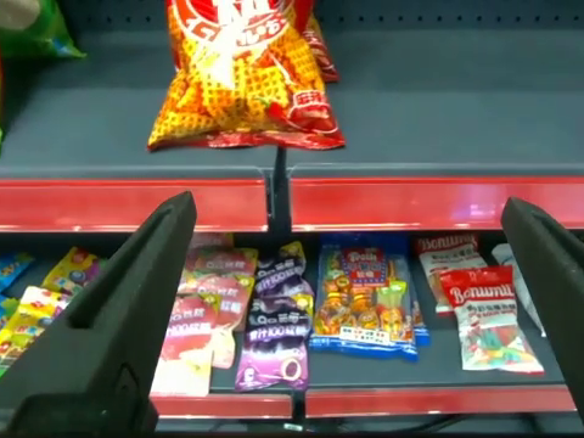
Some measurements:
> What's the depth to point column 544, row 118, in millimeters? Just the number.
320
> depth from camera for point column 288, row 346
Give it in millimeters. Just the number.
578
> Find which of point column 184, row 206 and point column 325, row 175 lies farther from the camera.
point column 325, row 175
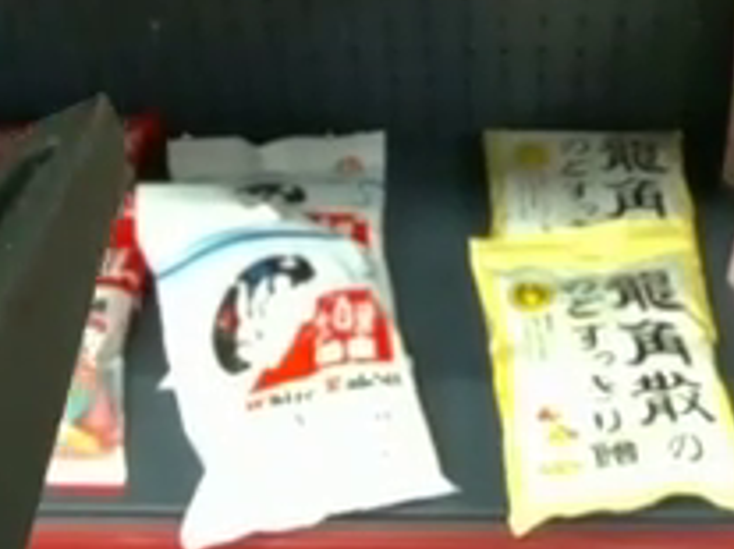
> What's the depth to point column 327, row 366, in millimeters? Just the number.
591
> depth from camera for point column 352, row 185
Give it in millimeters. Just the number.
716
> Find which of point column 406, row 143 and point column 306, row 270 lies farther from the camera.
point column 406, row 143
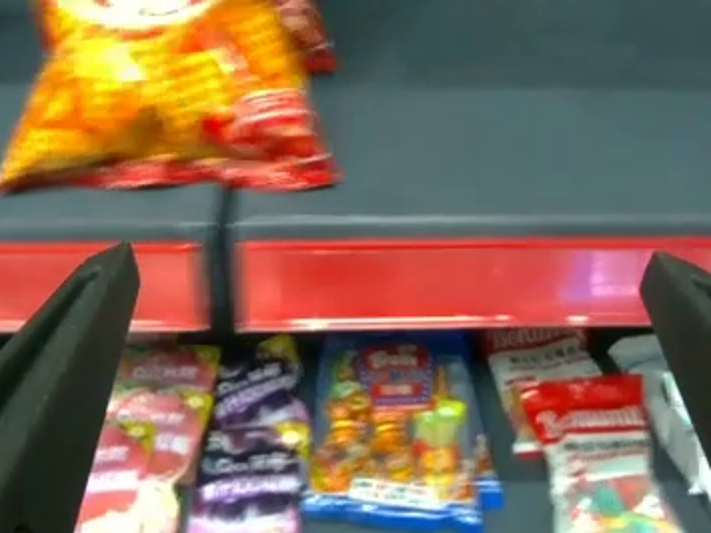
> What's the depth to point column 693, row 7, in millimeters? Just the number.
452
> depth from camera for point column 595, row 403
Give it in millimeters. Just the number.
623
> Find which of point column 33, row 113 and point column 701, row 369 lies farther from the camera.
point column 33, row 113
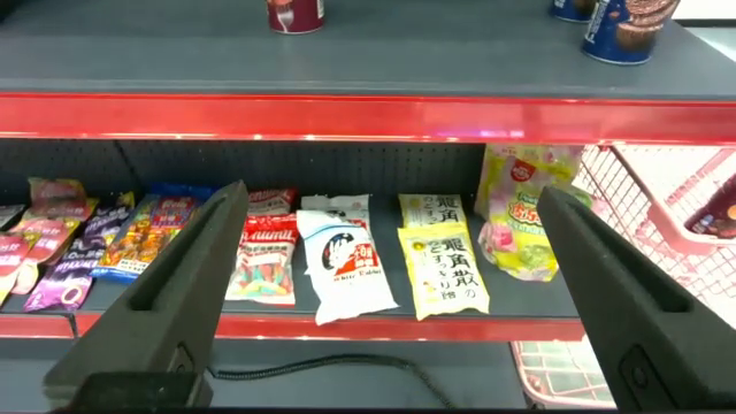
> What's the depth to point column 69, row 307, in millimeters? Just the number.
605
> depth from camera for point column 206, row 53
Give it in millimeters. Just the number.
375
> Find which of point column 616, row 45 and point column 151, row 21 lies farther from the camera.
point column 151, row 21
